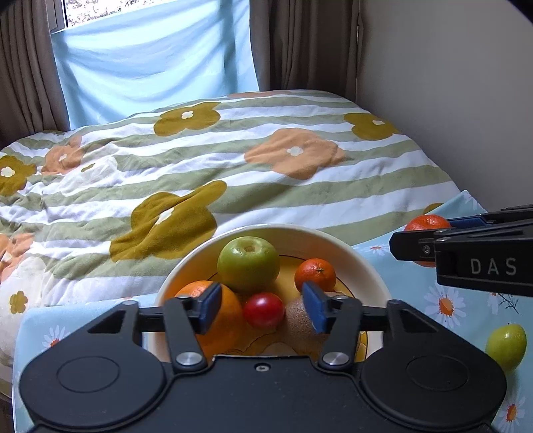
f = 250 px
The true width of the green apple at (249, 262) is 5.1 cm.
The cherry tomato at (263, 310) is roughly 3.1 cm across.
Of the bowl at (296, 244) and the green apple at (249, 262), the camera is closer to the green apple.
